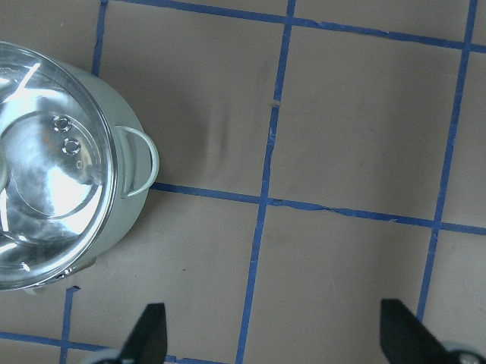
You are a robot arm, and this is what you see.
Q: In the image seen by the wrist camera, must the arm shift upward or downward to aim at the pot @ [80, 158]?
A: up
Q: Is the pot still farther away than 40 centimetres along the line the tool tip is pointing? Yes or no?
A: no
Q: Whether the pot is to the gripper's right. Yes or no?
A: no
